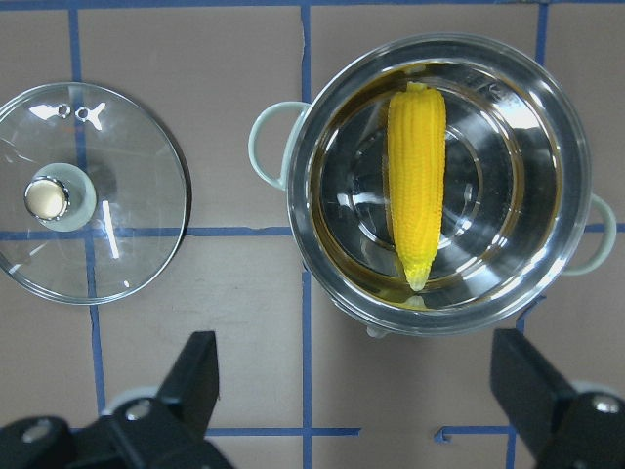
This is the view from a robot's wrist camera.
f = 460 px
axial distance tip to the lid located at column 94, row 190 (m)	0.310
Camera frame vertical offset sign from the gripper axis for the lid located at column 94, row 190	up
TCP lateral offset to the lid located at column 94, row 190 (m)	left by 0.249
